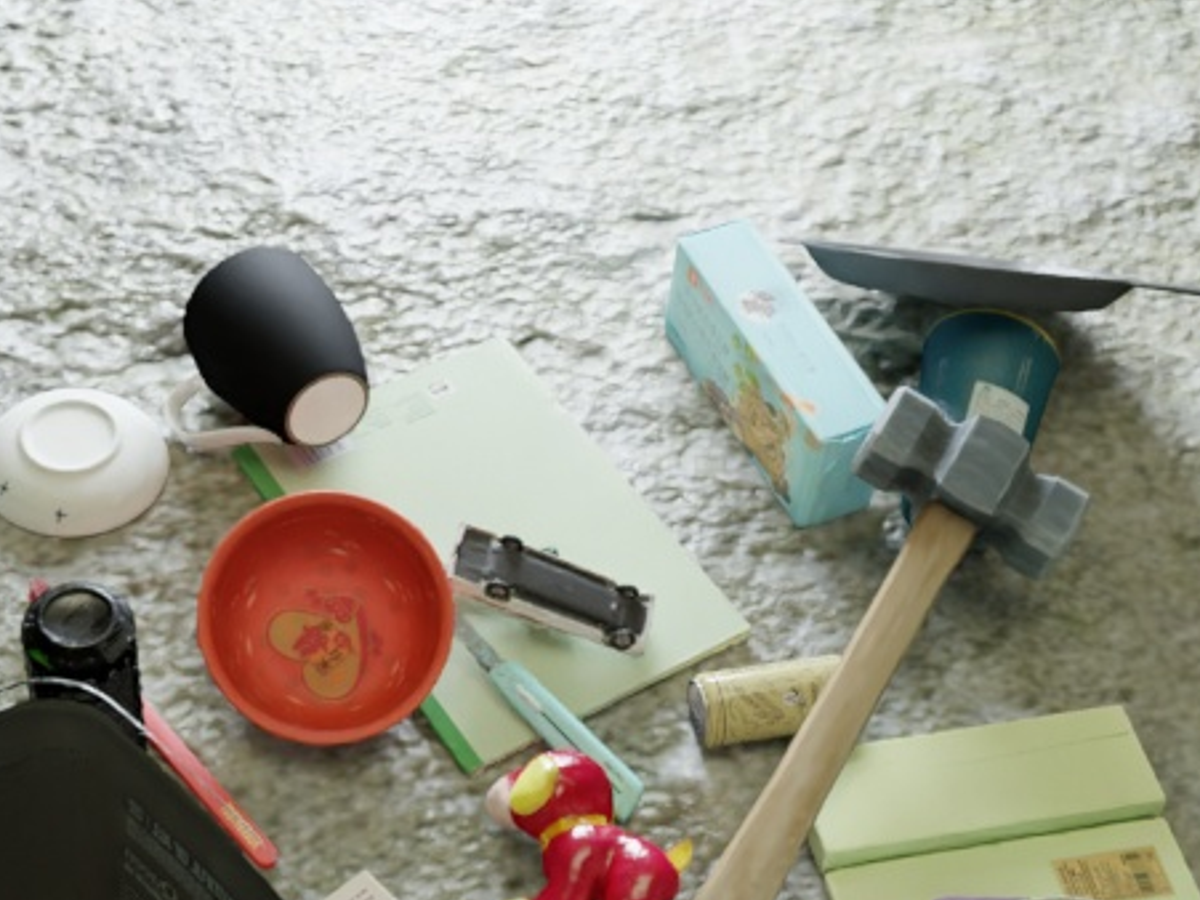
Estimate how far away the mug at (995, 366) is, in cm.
136.7
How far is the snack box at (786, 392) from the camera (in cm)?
138.2
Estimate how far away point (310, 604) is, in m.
1.225
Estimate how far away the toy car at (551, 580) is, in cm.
127.9
